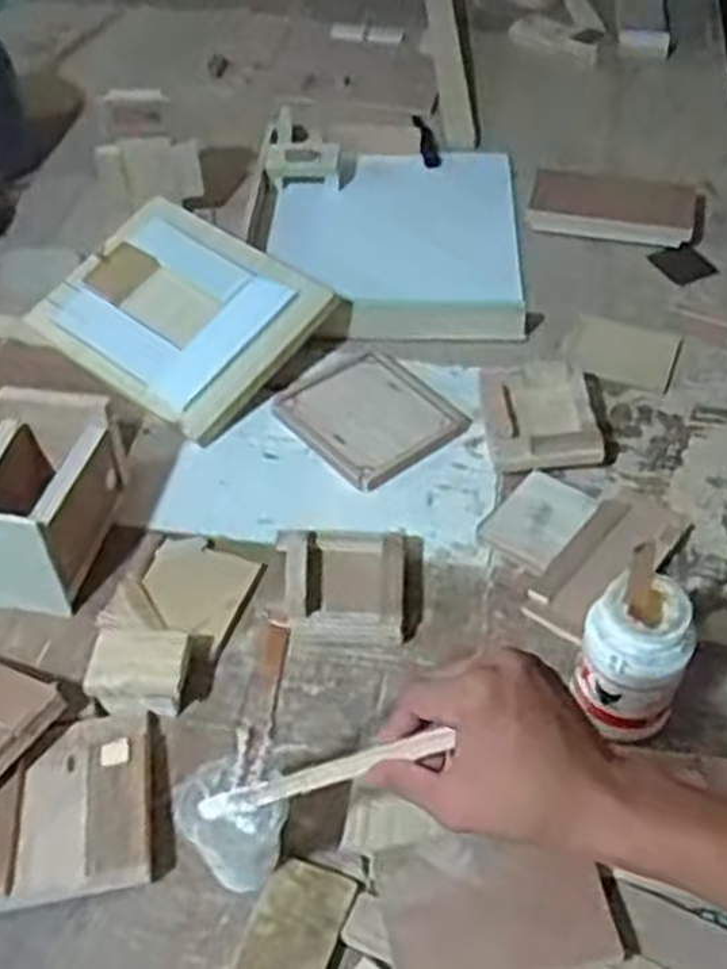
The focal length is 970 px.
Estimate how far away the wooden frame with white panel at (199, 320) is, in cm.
103.8
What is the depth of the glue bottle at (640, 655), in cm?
73.0
